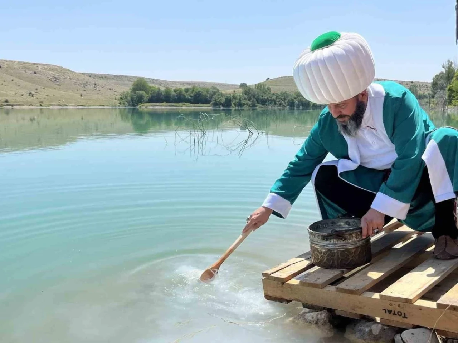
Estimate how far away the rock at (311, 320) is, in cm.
271.1
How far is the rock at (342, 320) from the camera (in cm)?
274.8
